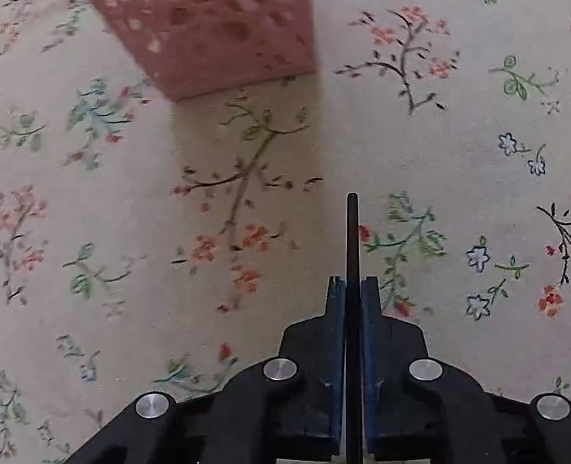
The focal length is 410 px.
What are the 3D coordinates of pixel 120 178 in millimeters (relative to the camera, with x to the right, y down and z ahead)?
(-71, -21, 163)

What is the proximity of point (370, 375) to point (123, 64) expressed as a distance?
173mm

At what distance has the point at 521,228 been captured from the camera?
0.444 ft

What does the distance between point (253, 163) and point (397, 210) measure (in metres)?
0.057

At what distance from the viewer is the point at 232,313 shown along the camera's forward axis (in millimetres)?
146

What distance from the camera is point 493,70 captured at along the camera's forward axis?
0.148 metres

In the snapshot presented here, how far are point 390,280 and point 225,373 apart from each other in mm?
69

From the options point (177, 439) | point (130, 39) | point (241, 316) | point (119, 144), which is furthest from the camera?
point (119, 144)

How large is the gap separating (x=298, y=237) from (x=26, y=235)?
0.130 meters

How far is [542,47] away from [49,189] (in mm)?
239

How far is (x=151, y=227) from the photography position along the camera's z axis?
0.157 m

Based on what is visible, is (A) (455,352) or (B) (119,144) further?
(B) (119,144)

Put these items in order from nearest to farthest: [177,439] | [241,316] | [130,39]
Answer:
[177,439], [130,39], [241,316]

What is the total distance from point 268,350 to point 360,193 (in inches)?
2.60

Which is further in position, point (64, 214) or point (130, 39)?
point (64, 214)

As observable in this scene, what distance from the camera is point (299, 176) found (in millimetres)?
152

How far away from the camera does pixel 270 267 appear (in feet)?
0.484

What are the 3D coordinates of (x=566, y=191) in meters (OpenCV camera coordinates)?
(0.111, -0.014, 0.134)

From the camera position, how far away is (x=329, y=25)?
0.535 feet

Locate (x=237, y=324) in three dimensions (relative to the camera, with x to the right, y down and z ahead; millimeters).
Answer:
(-18, 33, 145)

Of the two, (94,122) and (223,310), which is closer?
(223,310)

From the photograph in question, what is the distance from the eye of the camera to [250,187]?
154mm

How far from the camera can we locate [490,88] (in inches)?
5.77
